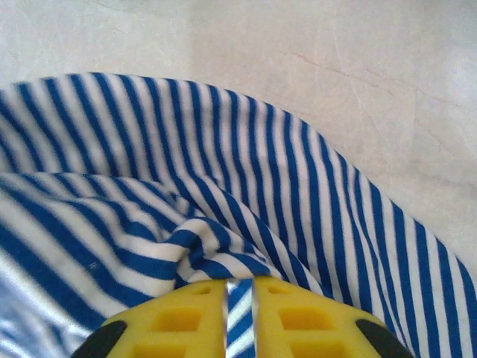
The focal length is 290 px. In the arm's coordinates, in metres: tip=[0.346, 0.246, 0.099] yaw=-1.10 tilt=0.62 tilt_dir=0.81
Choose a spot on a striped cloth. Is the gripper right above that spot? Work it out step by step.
Striped cloth: pixel (214, 212)
Where the gripper would land: (272, 254)
Offset right in the picture ≈ -0.024 m
Offset up in the picture ≈ 0.026 m
Picture right, in the arm's axes = (cos(yaw), sin(yaw)) = (cos(-1.10), sin(-1.10)) = (0.454, -0.891)
Picture up, in the arm's axes = (-sin(yaw), cos(yaw)) = (0.891, 0.454)
Move = offset right × picture right + offset up × picture up = -0.024 × (0.454, -0.891) + 0.026 × (0.891, 0.454) = (0.012, 0.033) m
Target = tip + move = (0.346, 0.246) + (0.012, 0.033) = (0.358, 0.279) m
Distance to move = √(0.012² + 0.033²) = 0.035 m
Lined up (within 0.02 m)? 0.035 ≥ 0.02, so no
